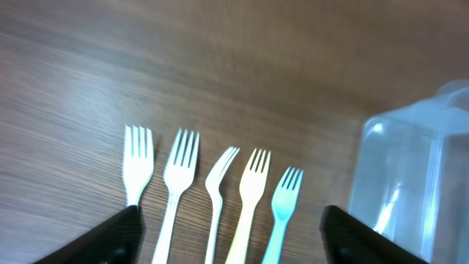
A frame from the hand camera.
end effector lateral offset to the white plastic fork located at x=218, y=169 - 16mm left
